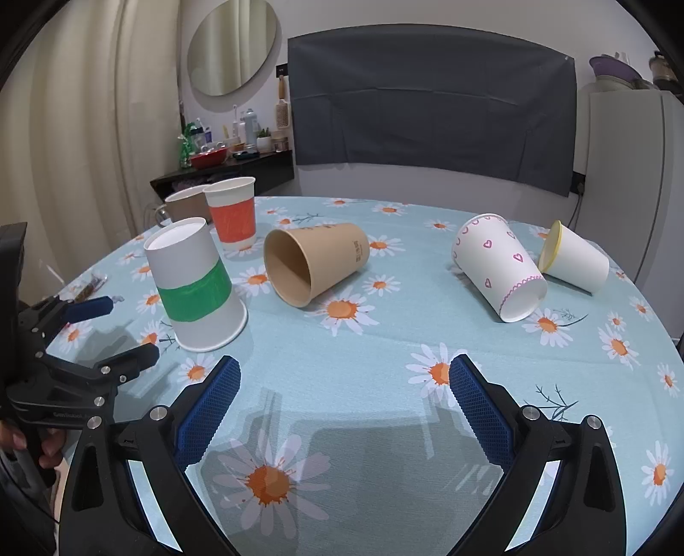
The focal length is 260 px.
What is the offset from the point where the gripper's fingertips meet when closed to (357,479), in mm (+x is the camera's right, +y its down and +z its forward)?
(7, 67, -18)

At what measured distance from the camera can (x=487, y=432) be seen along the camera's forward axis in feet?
0.228

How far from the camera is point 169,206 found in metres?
0.391

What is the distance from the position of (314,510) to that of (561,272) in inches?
13.29

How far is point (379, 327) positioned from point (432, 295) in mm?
71

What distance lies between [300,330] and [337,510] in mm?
141

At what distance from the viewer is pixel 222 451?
0.122m

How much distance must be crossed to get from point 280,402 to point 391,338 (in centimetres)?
9.7

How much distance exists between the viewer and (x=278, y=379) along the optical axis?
0.170 meters

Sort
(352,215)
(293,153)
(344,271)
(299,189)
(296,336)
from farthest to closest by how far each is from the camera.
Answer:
1. (299,189)
2. (293,153)
3. (352,215)
4. (344,271)
5. (296,336)

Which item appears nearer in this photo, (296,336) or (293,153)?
(296,336)

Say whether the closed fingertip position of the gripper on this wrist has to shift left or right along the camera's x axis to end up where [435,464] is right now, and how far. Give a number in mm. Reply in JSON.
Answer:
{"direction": "right", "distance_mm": 51}

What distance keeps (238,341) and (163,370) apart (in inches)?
2.82

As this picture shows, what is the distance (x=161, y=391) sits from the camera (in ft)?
0.501

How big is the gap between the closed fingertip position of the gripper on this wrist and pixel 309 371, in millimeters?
58

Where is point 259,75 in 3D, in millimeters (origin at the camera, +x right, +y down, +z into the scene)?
(-366, -936, 863)

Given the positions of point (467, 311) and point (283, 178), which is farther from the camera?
point (283, 178)

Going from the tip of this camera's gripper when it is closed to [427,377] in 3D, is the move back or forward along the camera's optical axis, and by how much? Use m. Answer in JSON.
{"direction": "forward", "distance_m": 0.038}

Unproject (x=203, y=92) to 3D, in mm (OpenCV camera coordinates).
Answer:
(-717, -997, 953)

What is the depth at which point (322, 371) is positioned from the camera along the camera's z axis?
177 mm

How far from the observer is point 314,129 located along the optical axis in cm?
94.9

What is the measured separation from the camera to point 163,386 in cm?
15.7

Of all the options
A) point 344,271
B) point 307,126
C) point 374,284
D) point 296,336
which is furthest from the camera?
point 307,126

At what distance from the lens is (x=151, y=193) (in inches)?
39.09

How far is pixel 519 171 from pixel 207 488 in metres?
1.124

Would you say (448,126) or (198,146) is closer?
(448,126)

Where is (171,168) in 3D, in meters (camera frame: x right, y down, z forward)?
(-0.882, -0.605, 1.063)
